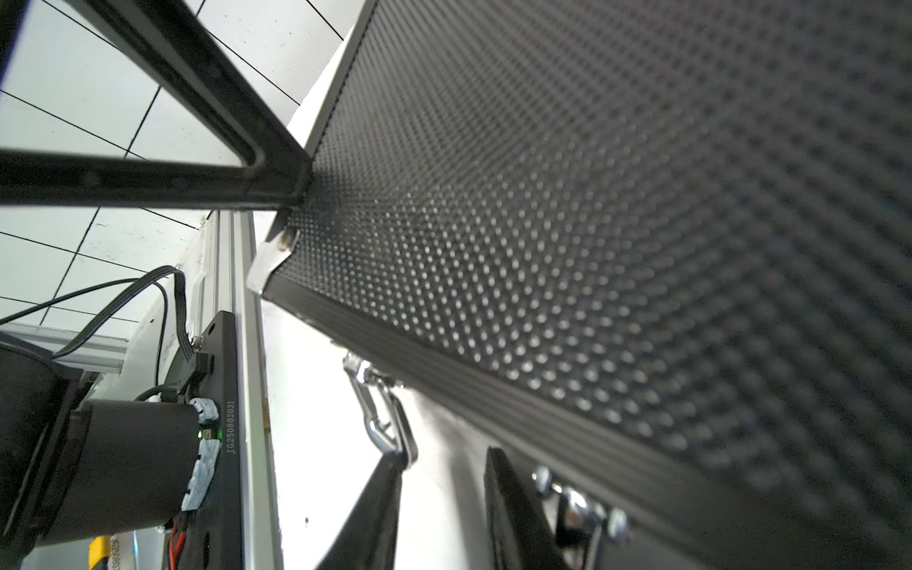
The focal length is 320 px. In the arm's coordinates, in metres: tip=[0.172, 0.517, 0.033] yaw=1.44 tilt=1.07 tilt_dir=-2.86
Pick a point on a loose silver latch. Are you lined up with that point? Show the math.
Loose silver latch: pixel (377, 419)
Going straight down, the gripper lands at: (474, 469)
Gap right in the picture ≈ -0.025 m
Gap up in the picture ≈ 0.014 m
Picture right, in the arm's axes = (cos(yaw), sin(yaw)) = (cos(1.44), sin(1.44)) = (0.130, 0.991)
Picture up, in the arm's axes = (-sin(yaw), cos(yaw)) = (-0.991, 0.130)
Move = gap right × picture right + gap up × picture up = -0.025 × (0.130, 0.991) + 0.014 × (-0.991, 0.130) = (-0.017, -0.023) m
Target = tip + move = (0.172, 0.517) + (-0.017, -0.023) = (0.155, 0.494) m
Length of the move = √((-0.017)² + (-0.023)²) = 0.029 m
Lined up (within 0.02 m)? 0.029 ≥ 0.02, so no
